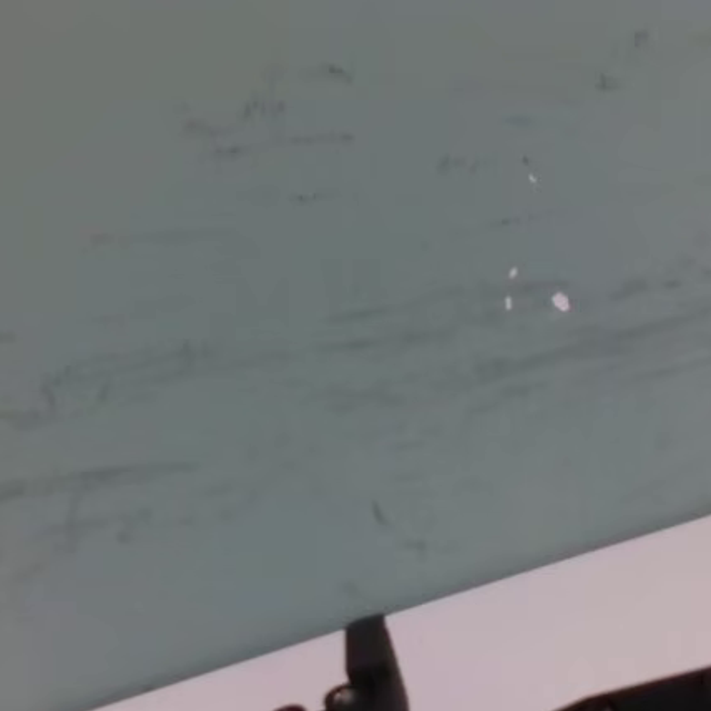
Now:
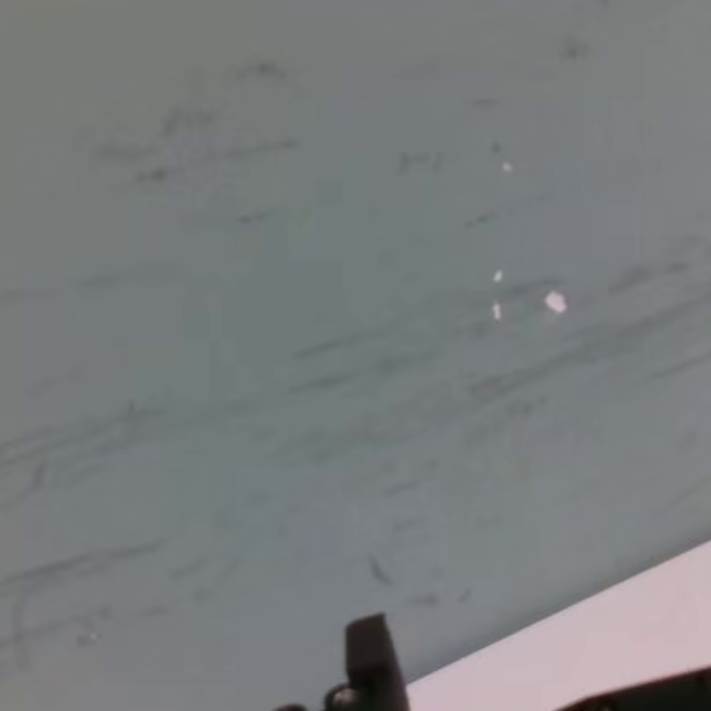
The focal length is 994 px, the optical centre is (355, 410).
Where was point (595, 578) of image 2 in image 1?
[567, 548]
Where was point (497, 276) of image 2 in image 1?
[513, 272]
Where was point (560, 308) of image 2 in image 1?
[564, 307]
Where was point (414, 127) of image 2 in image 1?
[456, 134]
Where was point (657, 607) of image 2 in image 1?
[615, 576]
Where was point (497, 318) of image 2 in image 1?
[508, 309]
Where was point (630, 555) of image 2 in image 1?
[601, 532]
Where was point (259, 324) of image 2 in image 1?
[303, 289]
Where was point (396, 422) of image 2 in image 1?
[409, 388]
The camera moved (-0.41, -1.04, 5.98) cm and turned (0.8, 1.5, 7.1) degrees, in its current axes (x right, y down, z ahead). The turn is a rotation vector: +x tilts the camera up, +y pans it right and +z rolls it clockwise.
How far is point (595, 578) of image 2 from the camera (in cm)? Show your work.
Same point in image 1: (567, 548)
Lens distortion: small
Corrected for the turn = (567, 548) rotated by (-0.8, -1.5, -7.1) degrees = (557, 536)
Parallax in y = 536 - 578 = -42 px
Pixels from centre = 536 - 410 = 126 px
Depth = (focal length * move down - pixels from centre * move ahead) / parallax = (994 * (-1.04) - 126 * 5.98) / (-42) = (-1033.76 - 753.48) / (-42) = -1787.24 / (-42) = 42.6 cm
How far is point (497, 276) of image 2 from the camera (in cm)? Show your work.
Same point in image 1: (513, 272)
Lens distortion: small
Corrected for the turn = (513, 272) rotated by (-0.8, -1.5, -7.1) degrees = (469, 270)
Parallax in x = 469 - 497 = -28 px
Pixels from centre = 469 - 355 = 114 px
Depth = (focal length * move right - pixels from centre * move ahead) / parallax = (994 * (-0.41) - 114 * 5.98) / (-28) = (-407.54 - 681.72) / (-28) = -1089.26 / (-28) = 38.9 cm
